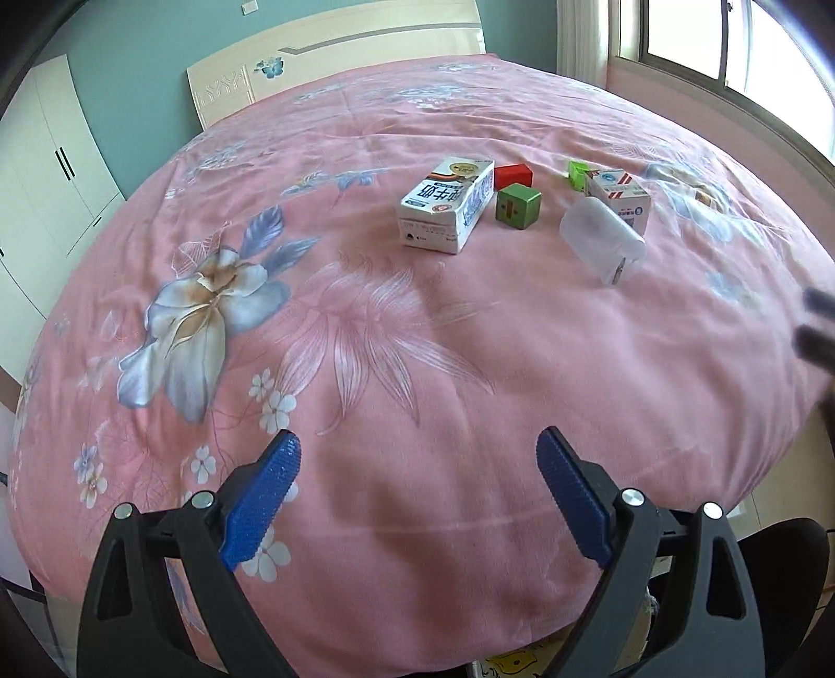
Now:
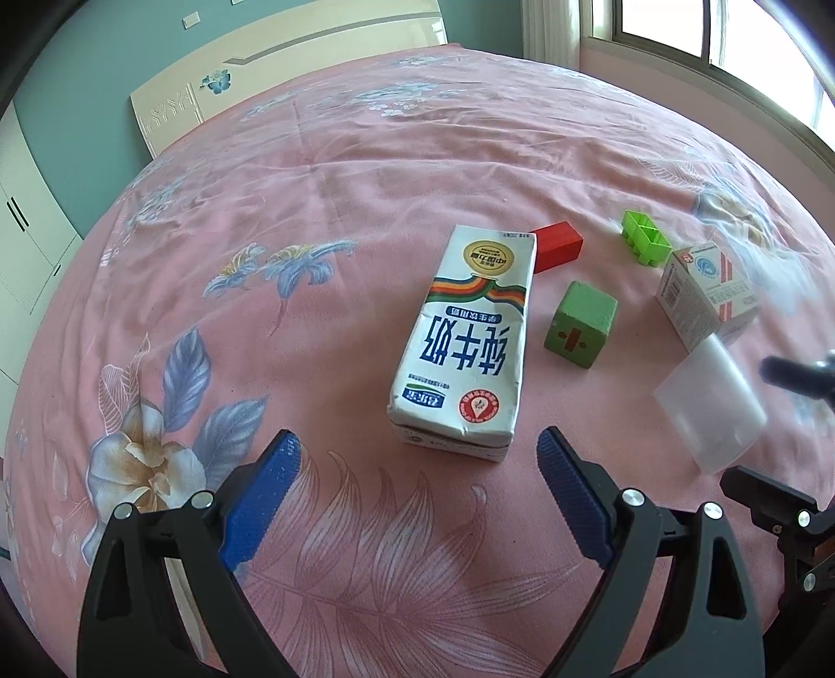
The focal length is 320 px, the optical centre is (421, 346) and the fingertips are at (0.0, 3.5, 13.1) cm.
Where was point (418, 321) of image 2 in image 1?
[418, 185]
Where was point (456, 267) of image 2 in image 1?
[444, 170]
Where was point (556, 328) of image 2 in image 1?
[499, 203]
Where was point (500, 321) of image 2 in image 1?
[462, 187]
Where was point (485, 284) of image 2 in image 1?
[458, 177]
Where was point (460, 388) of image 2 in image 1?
[433, 203]
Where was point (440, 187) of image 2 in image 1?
[448, 148]
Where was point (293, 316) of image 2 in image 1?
[345, 200]
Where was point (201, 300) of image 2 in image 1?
[278, 197]
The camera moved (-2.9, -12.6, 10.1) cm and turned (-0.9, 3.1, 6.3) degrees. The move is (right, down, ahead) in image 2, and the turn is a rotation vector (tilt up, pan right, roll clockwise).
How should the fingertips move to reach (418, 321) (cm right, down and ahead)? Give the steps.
In image 1: (418, 185)
Lens distortion: too large to triangulate
Estimated depth ≈ 14.0 cm
Right of the camera = (x - centre x) × depth / focal length = (418 - 421) × 14.0 / 320 = -0.1 cm
Down from the camera = (y - centre y) × depth / focal length = (321 - 346) × 14.0 / 320 = -1.1 cm
From the fingertips = (right, down, depth) - fingertips = (-0.1, -1.1, 14.0) - (0.0, 3.5, 13.1) = (-0.1, -4.6, 0.9) cm
Is that point where the fingertips would close? no
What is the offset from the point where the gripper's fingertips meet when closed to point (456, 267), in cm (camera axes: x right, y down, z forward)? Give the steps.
In image 1: (444, 170)
Lens distortion: too large to triangulate
Estimated depth ≈ 15.8 cm
Right of the camera = (x - centre x) × depth / focal length = (456 - 421) × 15.8 / 320 = 1.7 cm
Down from the camera = (y - centre y) × depth / focal length = (267 - 346) × 15.8 / 320 = -3.9 cm
From the fingertips = (right, down, depth) - fingertips = (1.7, -3.9, 15.8) - (0.0, 3.5, 13.1) = (1.7, -7.4, 2.7) cm
Is that point where the fingertips would close? no
